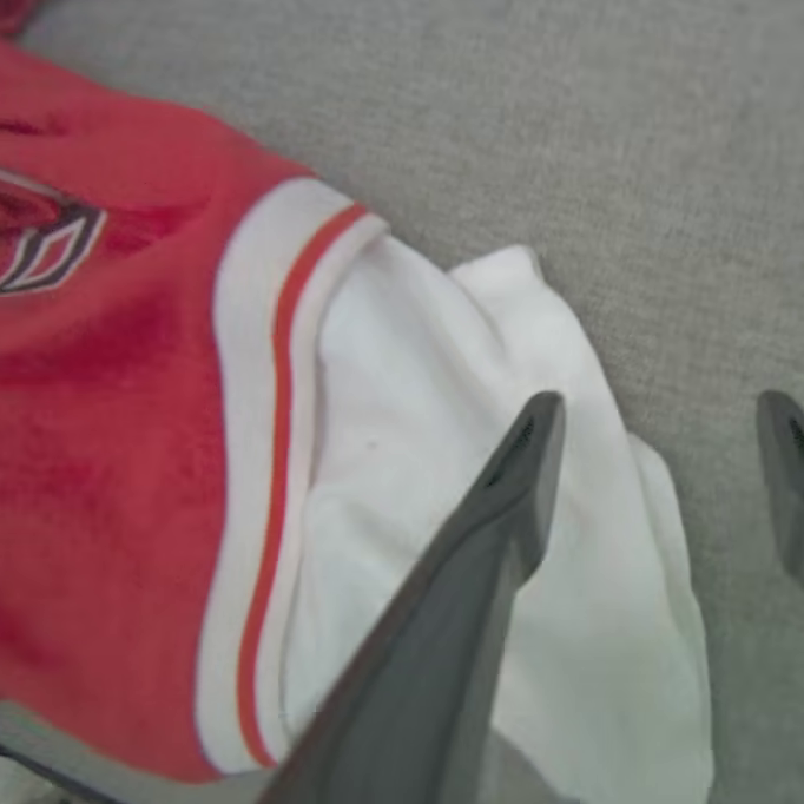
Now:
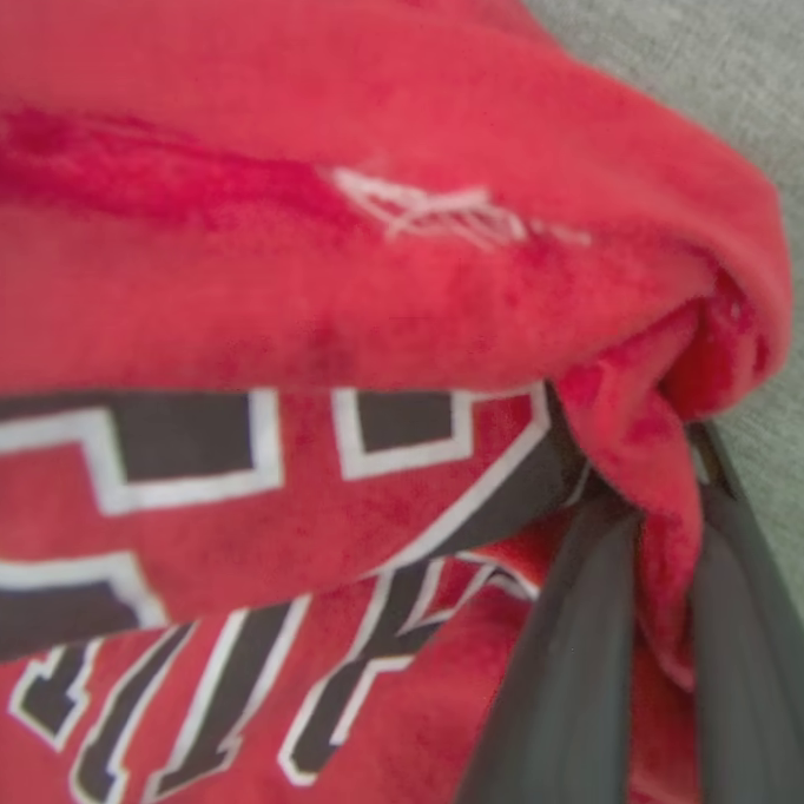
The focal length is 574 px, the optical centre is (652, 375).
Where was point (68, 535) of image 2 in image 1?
out of view
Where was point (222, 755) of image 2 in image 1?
out of view
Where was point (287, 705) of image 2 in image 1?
out of view
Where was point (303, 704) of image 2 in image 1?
out of view
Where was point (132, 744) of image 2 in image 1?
out of view
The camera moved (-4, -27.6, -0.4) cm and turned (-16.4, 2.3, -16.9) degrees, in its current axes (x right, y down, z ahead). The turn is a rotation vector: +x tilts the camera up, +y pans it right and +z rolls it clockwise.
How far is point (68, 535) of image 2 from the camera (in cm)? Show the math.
In image 1: out of view, so can't triangulate
Estimated depth ≈ 5.6 cm
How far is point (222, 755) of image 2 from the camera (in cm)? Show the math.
In image 1: out of view, so can't triangulate
Estimated depth ≈ 8.4 cm
